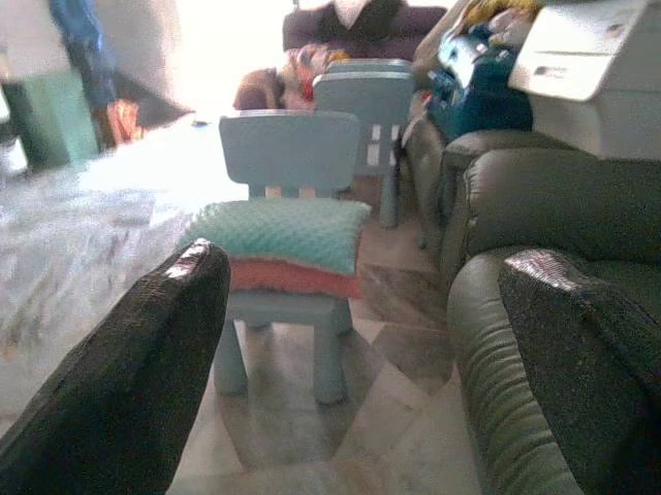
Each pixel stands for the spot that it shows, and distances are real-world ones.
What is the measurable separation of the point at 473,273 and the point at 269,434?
610mm

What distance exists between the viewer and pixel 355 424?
3.312 feet

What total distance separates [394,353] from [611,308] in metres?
1.20

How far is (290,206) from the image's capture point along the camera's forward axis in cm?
100.8

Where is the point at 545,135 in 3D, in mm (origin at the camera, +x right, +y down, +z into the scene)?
(556, -255, 1071)

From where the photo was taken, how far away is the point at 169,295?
2.82 inches

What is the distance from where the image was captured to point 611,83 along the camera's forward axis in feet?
2.55

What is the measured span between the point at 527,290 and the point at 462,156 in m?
1.03

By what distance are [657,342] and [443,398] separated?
3.656 feet

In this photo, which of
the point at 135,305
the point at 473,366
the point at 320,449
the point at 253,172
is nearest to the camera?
the point at 135,305

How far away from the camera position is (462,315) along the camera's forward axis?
0.79m

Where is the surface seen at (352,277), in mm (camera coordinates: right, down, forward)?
(50, 92, 905)

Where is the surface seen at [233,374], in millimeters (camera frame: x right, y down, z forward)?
(-246, 361, 1072)

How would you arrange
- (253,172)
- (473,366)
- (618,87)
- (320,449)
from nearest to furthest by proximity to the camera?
(473,366) → (618,87) → (320,449) → (253,172)

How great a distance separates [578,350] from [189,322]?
6.9cm

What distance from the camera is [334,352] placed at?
1002mm

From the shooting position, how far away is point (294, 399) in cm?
107.5

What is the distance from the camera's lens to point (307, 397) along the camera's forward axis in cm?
108.1

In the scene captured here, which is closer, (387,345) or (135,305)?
(135,305)

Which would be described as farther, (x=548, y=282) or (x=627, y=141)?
(x=627, y=141)

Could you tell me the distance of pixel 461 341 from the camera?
754 mm

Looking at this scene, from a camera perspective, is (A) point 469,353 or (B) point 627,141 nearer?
(A) point 469,353

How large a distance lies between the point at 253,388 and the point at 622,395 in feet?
3.75
